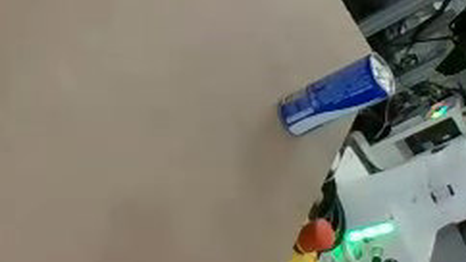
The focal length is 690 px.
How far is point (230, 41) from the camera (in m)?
0.770
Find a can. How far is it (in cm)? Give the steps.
Location: (359, 85)
Endpoints: (283, 123), (390, 70)
Apparent span = √((390 - 283)² + (123 - 70)²) = 119 px
True span ≈ 13.7 cm
Distance = focal length × true span / apparent span = 690 × 13.7 / 119 = 79.4 cm
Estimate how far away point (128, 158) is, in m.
0.567
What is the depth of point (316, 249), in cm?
84.5
